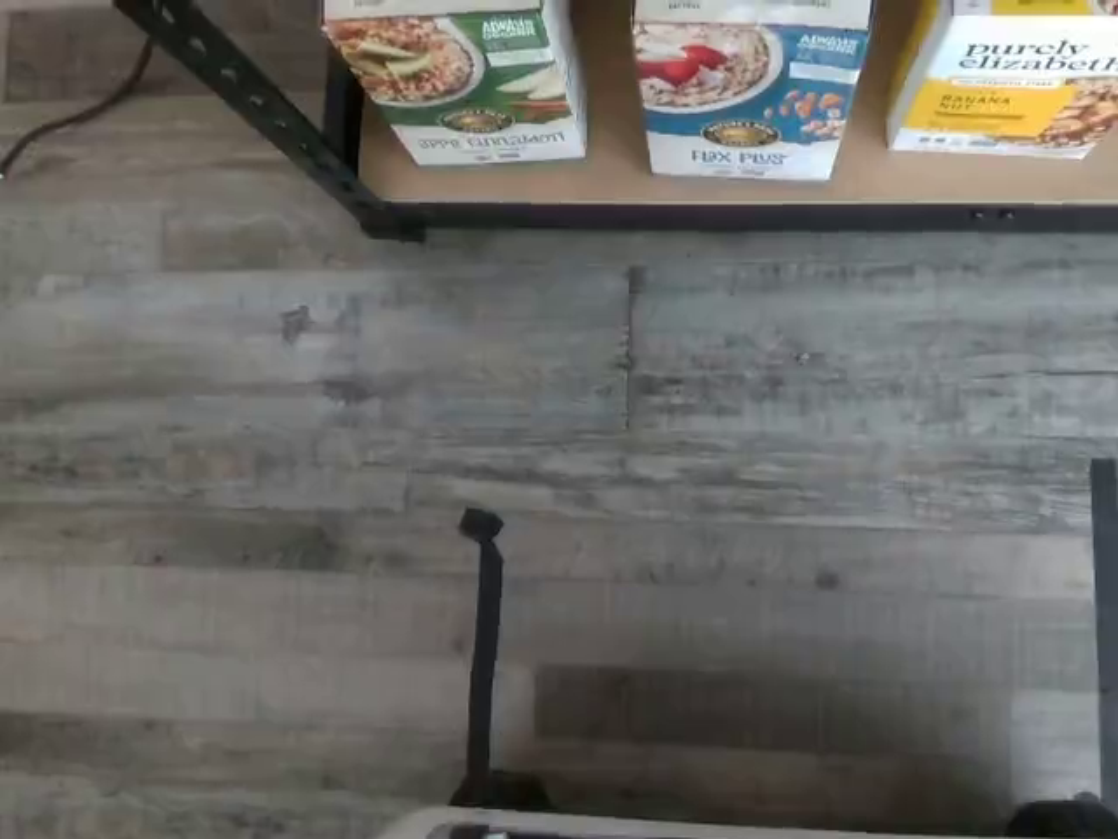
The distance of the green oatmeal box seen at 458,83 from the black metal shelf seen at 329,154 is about 4 inches.
